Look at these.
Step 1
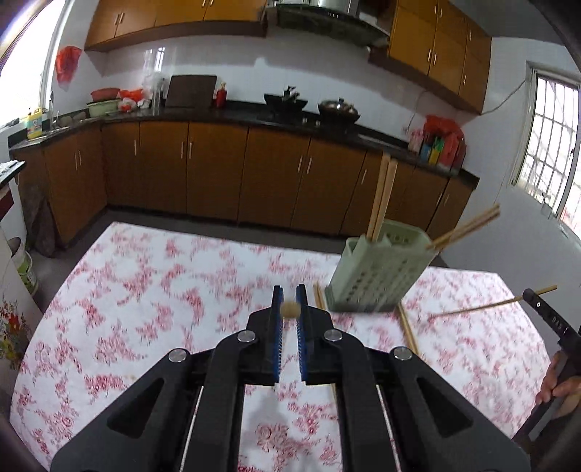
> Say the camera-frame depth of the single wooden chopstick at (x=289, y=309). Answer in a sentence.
The camera is 12.1 cm from the single wooden chopstick at (x=289, y=309).
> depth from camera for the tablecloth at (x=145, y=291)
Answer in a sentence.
Its depth is about 28.1 cm.
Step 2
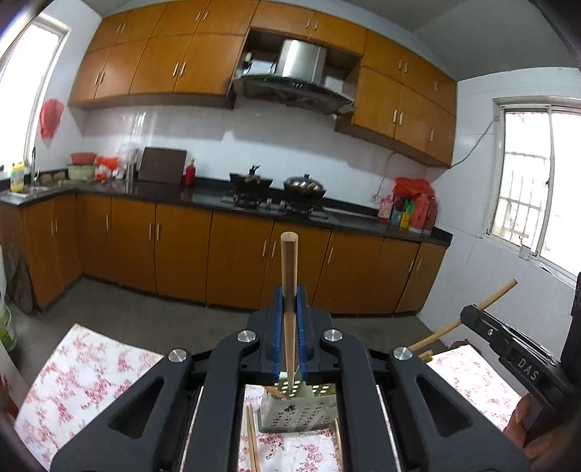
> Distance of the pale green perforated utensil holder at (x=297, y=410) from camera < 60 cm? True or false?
True
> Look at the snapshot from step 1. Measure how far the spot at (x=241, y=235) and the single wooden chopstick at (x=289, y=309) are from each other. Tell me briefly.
145.8 cm or so.
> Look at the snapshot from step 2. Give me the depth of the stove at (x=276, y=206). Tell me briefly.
About 149.2 cm from the camera.
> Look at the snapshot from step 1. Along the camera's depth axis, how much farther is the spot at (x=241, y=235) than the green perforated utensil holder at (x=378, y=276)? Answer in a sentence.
My estimate is 124.4 cm.
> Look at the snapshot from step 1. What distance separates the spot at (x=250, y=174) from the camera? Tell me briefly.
Roughly 137.1 cm from the viewpoint.
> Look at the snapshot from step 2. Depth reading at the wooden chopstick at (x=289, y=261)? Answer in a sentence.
That's 10.4 cm.
